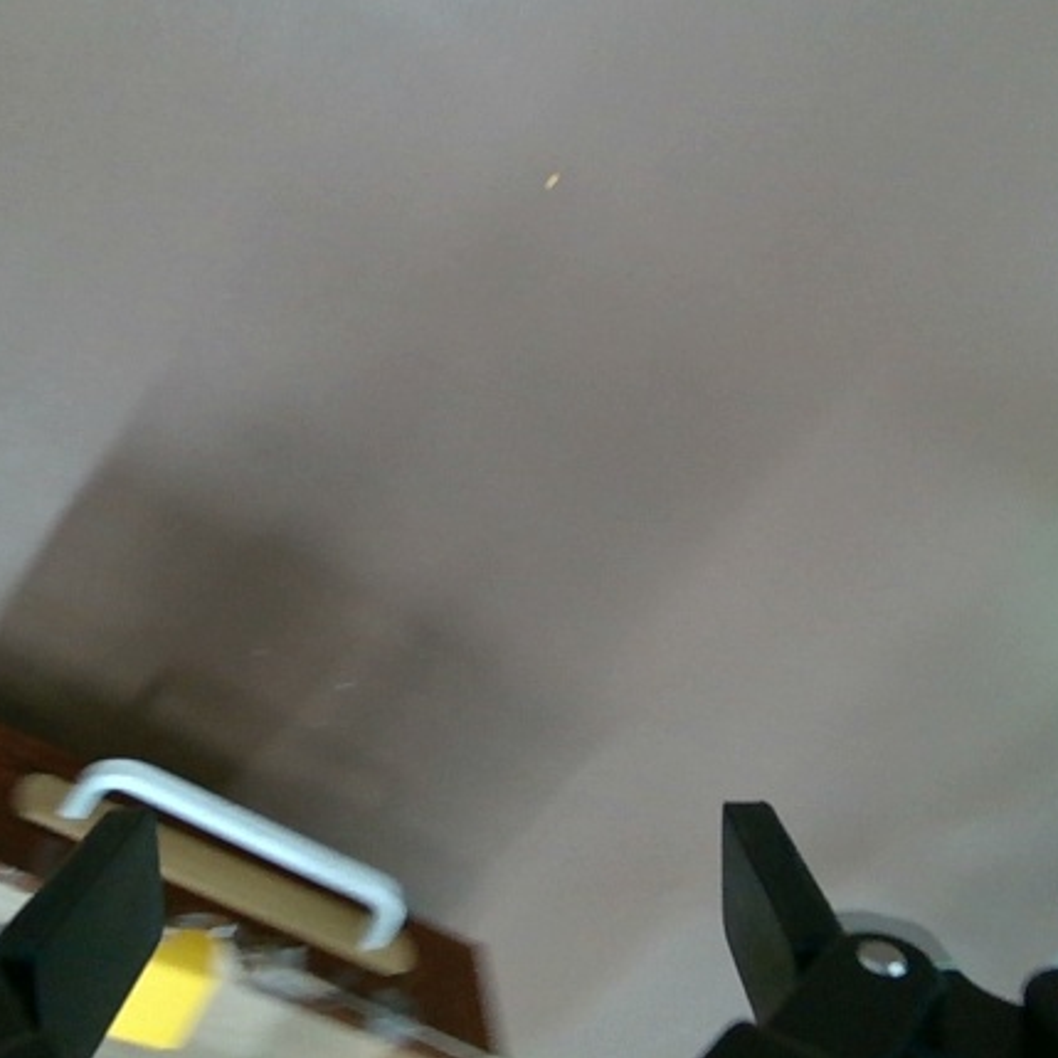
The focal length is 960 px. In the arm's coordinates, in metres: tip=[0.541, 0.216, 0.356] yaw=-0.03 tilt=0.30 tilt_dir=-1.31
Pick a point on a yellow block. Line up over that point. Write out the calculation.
Yellow block: at (161, 1012)
Spot straight below the gripper: (413, 313)
Offset right in the picture ≈ -0.131 m
Offset up in the picture ≈ -0.280 m
Picture right, in the arm's axes = (cos(yaw), sin(yaw)) = (cos(-0.03), sin(-0.03)) = (1.000, -0.030)
Picture up, in the arm's axes = (-sin(yaw), cos(yaw)) = (0.030, 1.000)
Move = offset right * picture right + offset up * picture up = -0.131 * (1.000, -0.030) + (-0.280) * (0.030, 1.000) = (-0.139, -0.276) m
New position = tip + move = (0.541, 0.216) + (-0.139, -0.276) = (0.402, -0.060) m
Distance to move = sqrt((-0.139)^2 + (-0.276)^2) = 0.309 m
Already lined up (within 0.02 m)? 0.309 >= 0.02, so no
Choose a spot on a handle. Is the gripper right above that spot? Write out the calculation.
Handle: at (134, 778)
Spot straight below the gripper: (413, 313)
Offset right in the picture ≈ -0.132 m
Offset up in the picture ≈ -0.169 m
Picture right, in the arm's axes = (cos(yaw), sin(yaw)) = (cos(-0.03), sin(-0.03)) = (1.000, -0.030)
Picture up, in the arm's axes = (-sin(yaw), cos(yaw)) = (0.030, 1.000)
Move = offset right * picture right + offset up * picture up = -0.132 * (1.000, -0.030) + (-0.169) * (0.030, 1.000) = (-0.137, -0.165) m
New position = tip + move = (0.541, 0.216) + (-0.137, -0.165) = (0.404, 0.051) m
Distance to move = sqrt((-0.137)^2 + (-0.165)^2) = 0.214 m
Lined up (within 0.02 m)? 0.214 >= 0.02, so no
